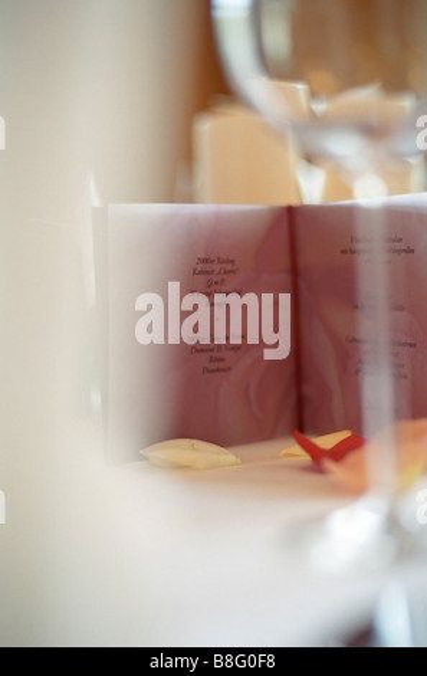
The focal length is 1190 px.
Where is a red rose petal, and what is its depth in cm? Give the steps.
Position in the image: (332, 452)
Edges: (296, 442), (360, 448)
Apparent size = sqrt((360 - 296)**2 + (448 - 442)**2) = 64 px
Real size ~ 3.7 cm
Distance from the camera = focal length * real size / apparent size = 1190 * 3.7 / 64 = 68.8 cm
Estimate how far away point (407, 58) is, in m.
0.618
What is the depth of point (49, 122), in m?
0.956
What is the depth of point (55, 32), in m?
1.001
